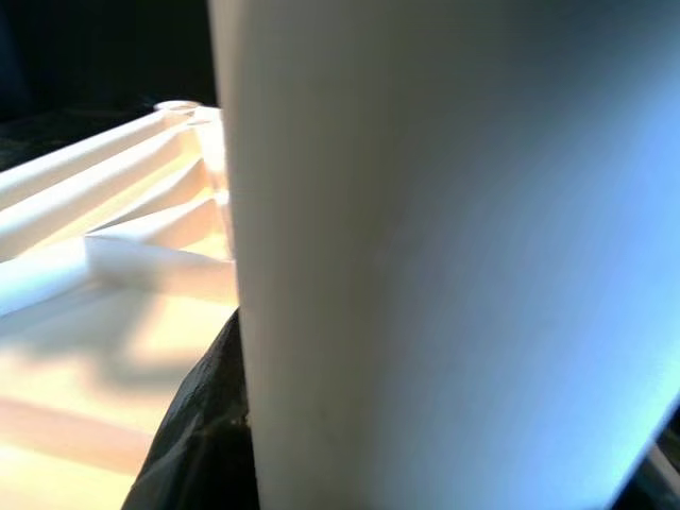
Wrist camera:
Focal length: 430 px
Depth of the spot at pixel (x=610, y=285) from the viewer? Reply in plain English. The distance between the lens and the spot at pixel (x=610, y=285) is 53 millimetres.
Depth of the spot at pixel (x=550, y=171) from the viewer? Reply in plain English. The distance between the lens and the spot at pixel (x=550, y=171) is 49 millimetres.
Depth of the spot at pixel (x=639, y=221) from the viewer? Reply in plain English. The distance between the lens and the spot at pixel (x=639, y=221) is 50 millimetres.
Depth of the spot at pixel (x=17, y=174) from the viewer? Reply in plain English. The distance between the lens and the spot at pixel (x=17, y=174) is 283 millimetres.
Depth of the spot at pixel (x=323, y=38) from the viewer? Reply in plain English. The distance between the lens and the spot at pixel (x=323, y=38) is 47 millimetres.
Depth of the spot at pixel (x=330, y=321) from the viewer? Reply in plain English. The distance between the lens and the spot at pixel (x=330, y=321) is 59 millimetres.
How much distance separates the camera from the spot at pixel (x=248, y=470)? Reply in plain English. The range from the camera to the spot at pixel (x=248, y=470) is 64 millimetres.
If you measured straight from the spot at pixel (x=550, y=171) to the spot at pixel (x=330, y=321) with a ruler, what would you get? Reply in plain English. distance from the spot at pixel (x=550, y=171) to the spot at pixel (x=330, y=321) is roughly 33 millimetres
